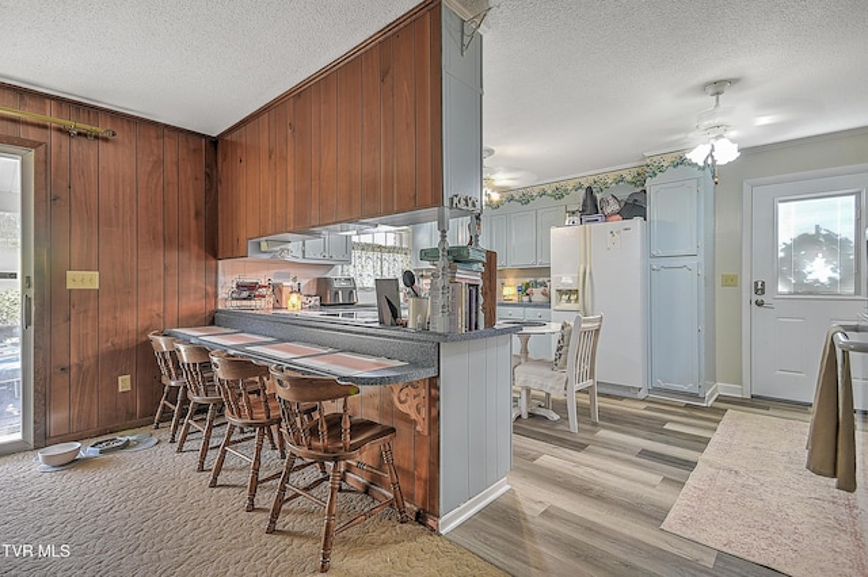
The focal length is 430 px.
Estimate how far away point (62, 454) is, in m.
2.69
